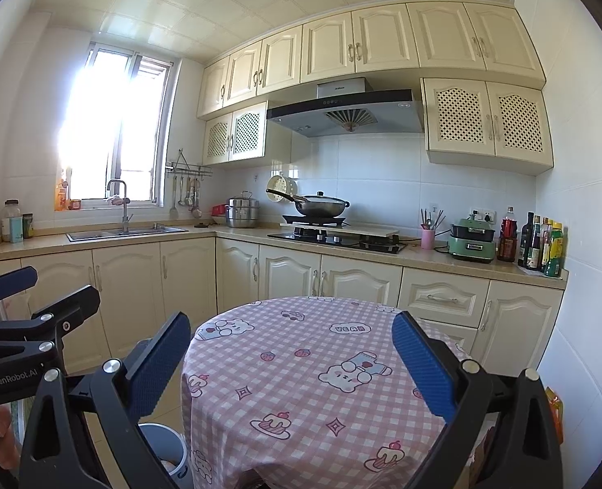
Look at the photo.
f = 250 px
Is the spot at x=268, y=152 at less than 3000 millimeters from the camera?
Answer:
Yes.
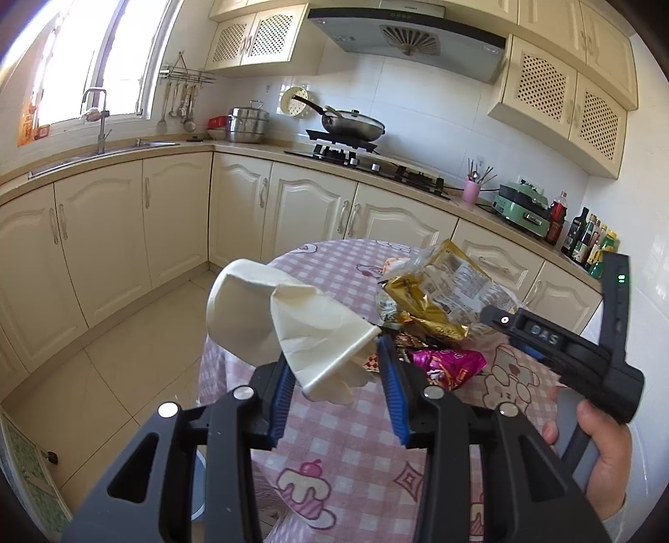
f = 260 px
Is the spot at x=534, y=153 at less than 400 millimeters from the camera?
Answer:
No.
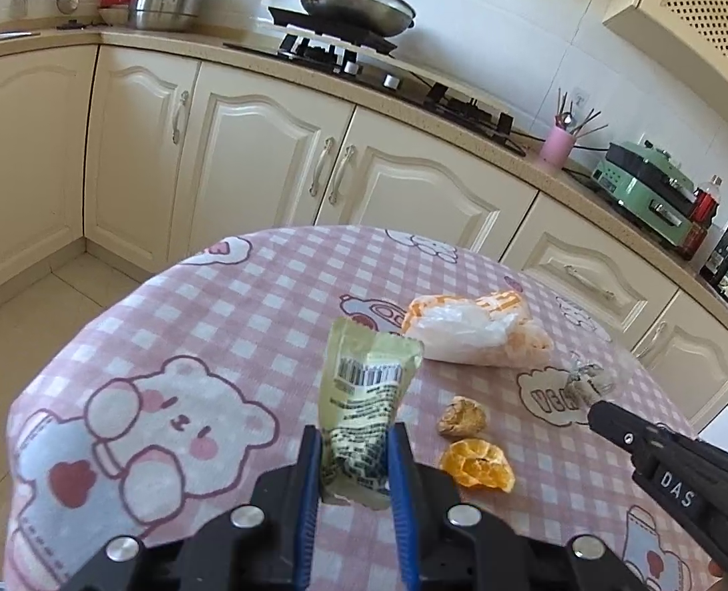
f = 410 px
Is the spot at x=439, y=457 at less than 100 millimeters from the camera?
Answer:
No.
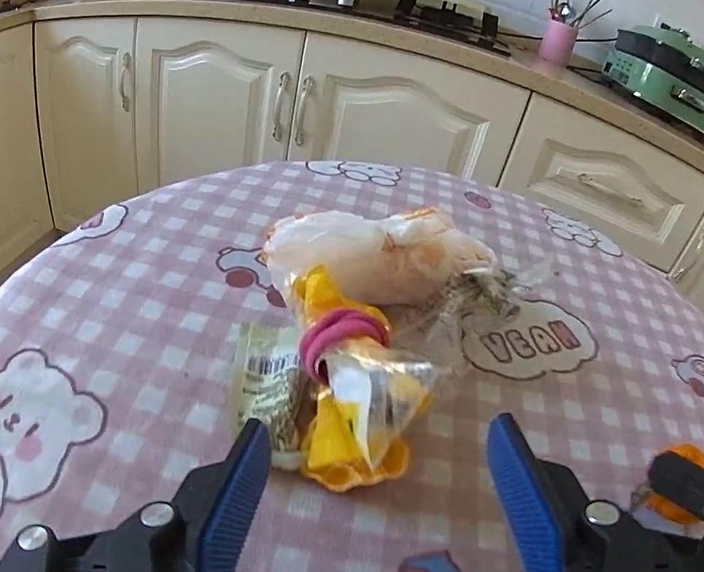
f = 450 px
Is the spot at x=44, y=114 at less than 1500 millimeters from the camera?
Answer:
Yes.
